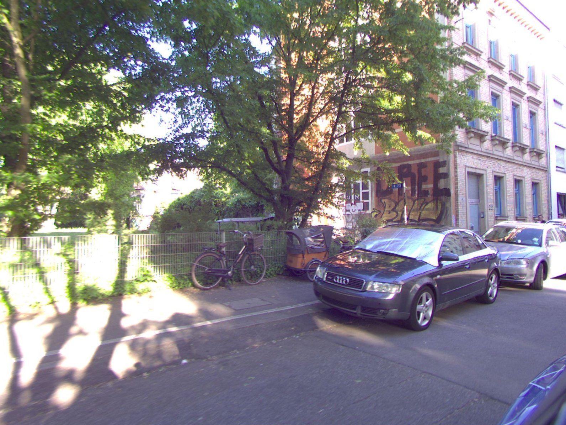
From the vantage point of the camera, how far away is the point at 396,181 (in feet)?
45.9

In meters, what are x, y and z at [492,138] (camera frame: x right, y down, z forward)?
(9.18, -3.14, 16.21)

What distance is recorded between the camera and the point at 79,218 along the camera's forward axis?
7.77m

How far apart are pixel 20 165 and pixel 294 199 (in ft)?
27.3

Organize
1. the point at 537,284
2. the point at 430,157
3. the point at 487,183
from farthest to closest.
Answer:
1. the point at 487,183
2. the point at 430,157
3. the point at 537,284

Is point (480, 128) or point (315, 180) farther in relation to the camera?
point (480, 128)

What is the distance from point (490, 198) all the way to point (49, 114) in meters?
16.4

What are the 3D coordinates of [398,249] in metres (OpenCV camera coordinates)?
(1.88, 0.59, 5.99)

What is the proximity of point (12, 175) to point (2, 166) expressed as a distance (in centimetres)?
112

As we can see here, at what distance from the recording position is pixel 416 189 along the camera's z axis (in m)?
15.6

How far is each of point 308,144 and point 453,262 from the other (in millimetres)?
10279

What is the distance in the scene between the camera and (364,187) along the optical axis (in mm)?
17377

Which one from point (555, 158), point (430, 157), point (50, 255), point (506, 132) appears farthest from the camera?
point (555, 158)

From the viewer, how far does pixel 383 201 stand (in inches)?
653

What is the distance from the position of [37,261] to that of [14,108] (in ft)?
10.6

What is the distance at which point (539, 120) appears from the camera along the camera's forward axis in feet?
66.1

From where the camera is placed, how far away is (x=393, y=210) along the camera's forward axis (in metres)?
16.2

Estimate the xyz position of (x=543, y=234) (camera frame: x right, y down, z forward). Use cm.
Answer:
(723, 58, 1043)

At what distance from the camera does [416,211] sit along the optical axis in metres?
15.6

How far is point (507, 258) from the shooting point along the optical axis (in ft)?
26.9

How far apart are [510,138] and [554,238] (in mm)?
9770

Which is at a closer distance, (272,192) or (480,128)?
(272,192)

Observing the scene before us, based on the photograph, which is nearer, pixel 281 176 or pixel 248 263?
pixel 248 263
